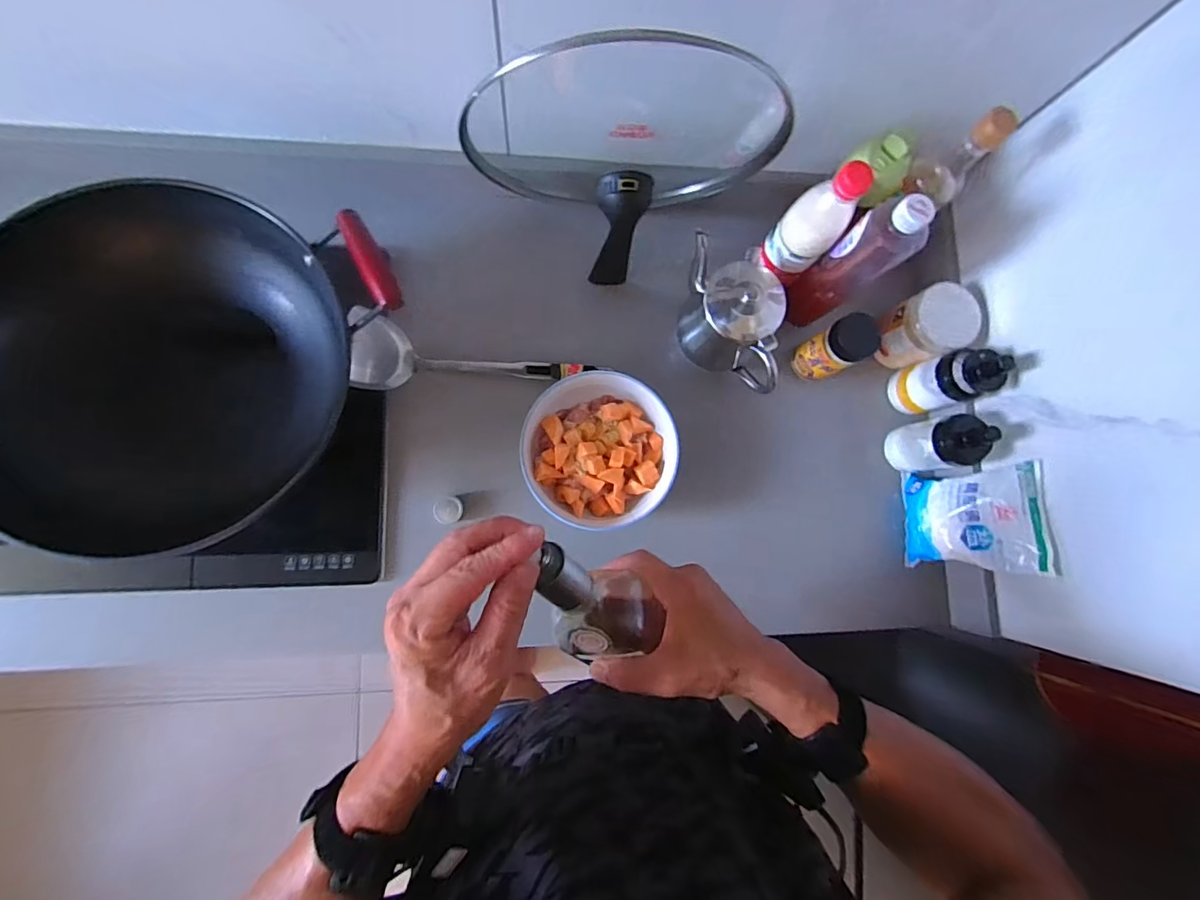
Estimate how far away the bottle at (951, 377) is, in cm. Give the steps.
Edges: (887, 398), (1016, 362)
Physical size ≈ 16.7 cm
Size in pixels = sqrt((1016 - 887)^2 + (398 - 362)^2) = 134 px
Focal length ≈ 500 px
Depth = focal length * physical size / size in pixels = 500 * 16.7 / 134 = 62.3 cm
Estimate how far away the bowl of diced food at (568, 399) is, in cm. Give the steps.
Edges: (598, 369), (598, 531)
Physical size ≈ 19.8 cm
Size in pixels = 531 - 369 = 162 px
Depth = focal length * physical size / size in pixels = 500 * 19.8 / 162 = 61.1 cm
